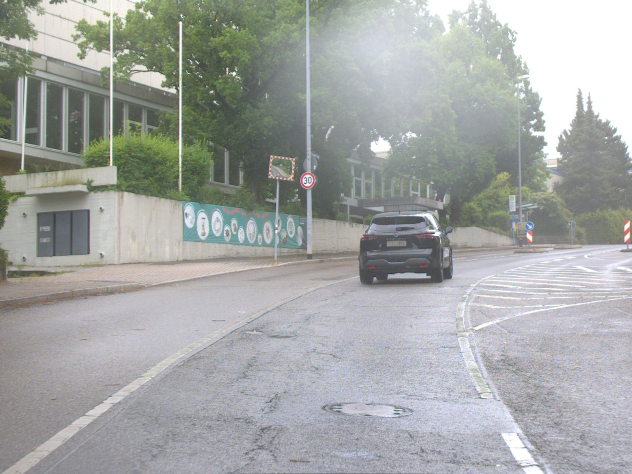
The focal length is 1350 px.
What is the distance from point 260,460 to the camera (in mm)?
8789

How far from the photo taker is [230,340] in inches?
667

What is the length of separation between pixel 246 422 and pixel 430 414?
1598mm

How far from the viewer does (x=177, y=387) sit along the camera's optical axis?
40.4ft

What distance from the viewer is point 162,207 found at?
1854 inches

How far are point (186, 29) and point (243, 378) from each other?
136ft

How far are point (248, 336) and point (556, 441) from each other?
8357 mm

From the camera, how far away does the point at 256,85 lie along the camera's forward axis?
180ft

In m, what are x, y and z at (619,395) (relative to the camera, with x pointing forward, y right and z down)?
(12.14, 2.73, 1.42)

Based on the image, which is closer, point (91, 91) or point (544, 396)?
point (544, 396)

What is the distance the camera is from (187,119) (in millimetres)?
54231

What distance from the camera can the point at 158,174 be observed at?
47054 millimetres

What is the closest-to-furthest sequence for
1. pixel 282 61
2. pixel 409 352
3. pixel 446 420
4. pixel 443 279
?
pixel 446 420, pixel 409 352, pixel 443 279, pixel 282 61

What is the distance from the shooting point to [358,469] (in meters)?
8.38

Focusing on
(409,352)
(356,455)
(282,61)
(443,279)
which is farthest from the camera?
(282,61)

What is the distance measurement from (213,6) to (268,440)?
46.2m

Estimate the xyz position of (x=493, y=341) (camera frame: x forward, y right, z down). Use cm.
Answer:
(1680, 221, 128)

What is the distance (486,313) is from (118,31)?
38701mm

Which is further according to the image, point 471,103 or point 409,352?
point 471,103

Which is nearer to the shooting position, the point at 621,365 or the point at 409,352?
the point at 621,365

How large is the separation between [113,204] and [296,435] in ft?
120

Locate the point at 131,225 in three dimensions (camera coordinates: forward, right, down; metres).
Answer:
(45.40, -6.19, -0.37)

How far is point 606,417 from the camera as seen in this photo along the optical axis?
11.0 m
